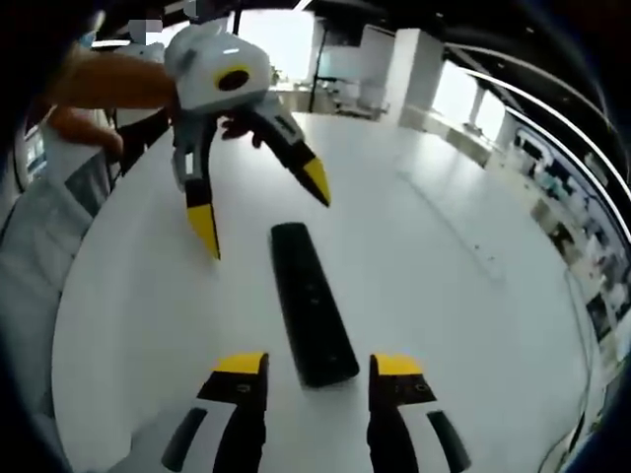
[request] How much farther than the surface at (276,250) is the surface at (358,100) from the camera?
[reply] About 214.2 centimetres further away.
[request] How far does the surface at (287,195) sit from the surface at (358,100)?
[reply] It's about 300.3 centimetres.
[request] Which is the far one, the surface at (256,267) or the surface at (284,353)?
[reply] The surface at (256,267), by depth.
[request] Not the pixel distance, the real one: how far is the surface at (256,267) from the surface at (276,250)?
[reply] Straight line: 2.4 centimetres.
